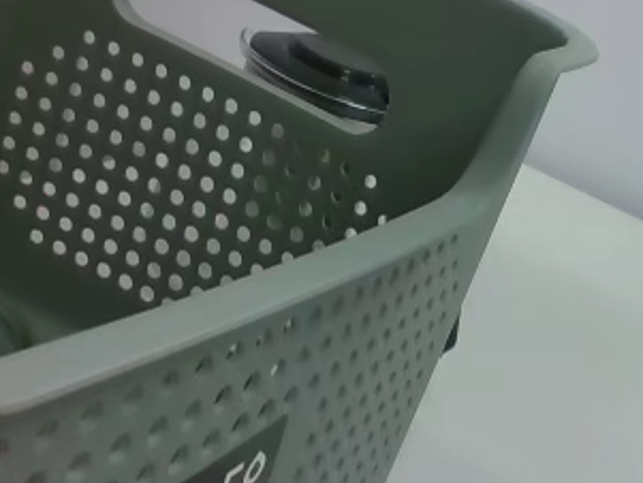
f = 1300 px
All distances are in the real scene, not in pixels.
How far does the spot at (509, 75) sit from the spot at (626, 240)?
I get 0.458 m.
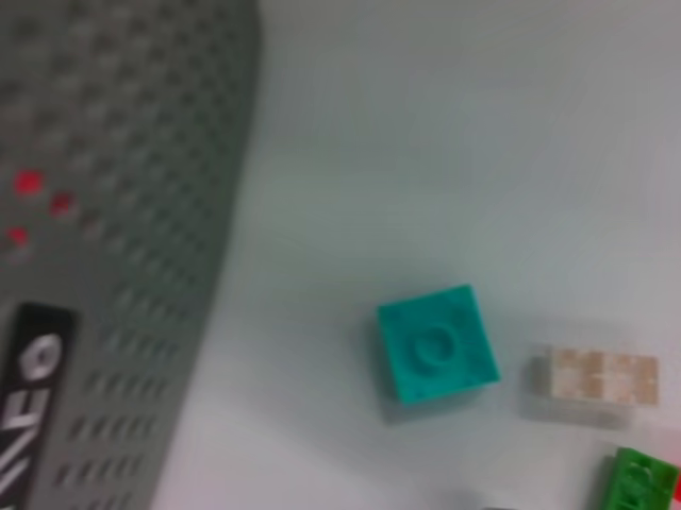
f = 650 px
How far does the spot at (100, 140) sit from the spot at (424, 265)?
I get 0.123 m.
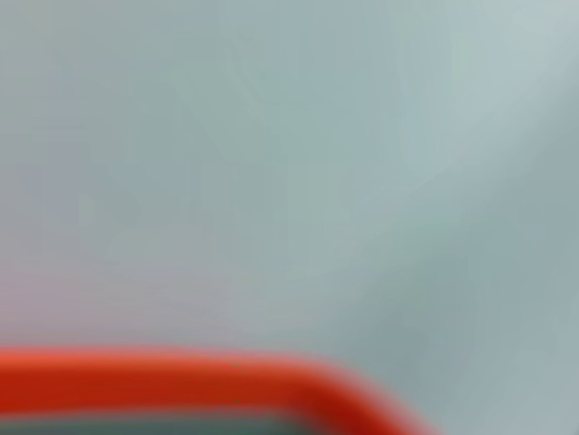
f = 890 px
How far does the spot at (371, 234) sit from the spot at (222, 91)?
I get 0.143 m.
